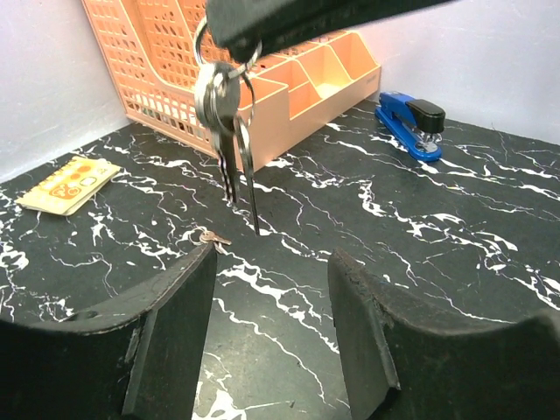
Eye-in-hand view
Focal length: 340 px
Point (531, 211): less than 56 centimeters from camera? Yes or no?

Yes

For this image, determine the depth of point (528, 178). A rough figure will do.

39 centimeters

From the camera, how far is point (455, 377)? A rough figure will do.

5 centimeters

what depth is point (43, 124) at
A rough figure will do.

51 centimeters

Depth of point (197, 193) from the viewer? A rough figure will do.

42 centimeters

